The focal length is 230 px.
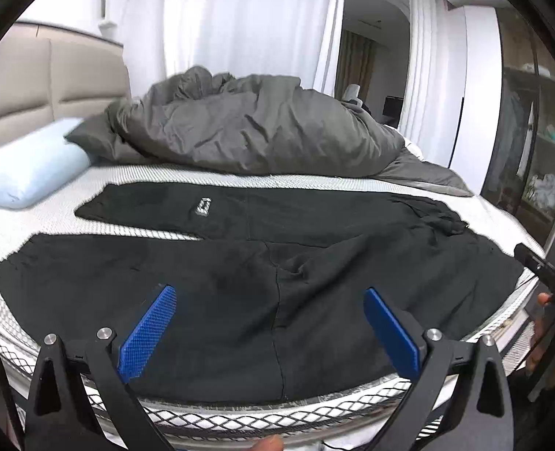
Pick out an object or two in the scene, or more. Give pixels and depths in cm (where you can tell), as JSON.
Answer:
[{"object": "bed", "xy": [45, 225]}, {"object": "small label", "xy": [203, 205], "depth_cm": 41.4}]

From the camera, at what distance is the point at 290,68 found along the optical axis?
1.633 meters

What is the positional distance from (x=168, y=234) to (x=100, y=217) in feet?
0.541

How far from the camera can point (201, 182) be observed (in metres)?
0.572

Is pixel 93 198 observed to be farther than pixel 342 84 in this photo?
No

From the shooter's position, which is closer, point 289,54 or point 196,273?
point 196,273

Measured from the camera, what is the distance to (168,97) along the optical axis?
2.263 ft

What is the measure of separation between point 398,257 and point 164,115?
758 millimetres

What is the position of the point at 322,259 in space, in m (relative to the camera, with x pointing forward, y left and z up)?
(0.242, -0.049, -0.037)

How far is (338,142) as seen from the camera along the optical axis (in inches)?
26.74

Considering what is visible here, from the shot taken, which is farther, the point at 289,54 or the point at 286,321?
the point at 289,54

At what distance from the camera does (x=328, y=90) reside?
69.67 inches

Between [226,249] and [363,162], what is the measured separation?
650 millimetres

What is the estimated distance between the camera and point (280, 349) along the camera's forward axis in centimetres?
16.4

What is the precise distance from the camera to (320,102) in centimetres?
70.6

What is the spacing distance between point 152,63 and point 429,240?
87.04 inches

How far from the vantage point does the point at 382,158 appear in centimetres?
78.1

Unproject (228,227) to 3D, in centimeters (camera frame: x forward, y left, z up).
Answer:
(36.4, 7.9, -0.4)
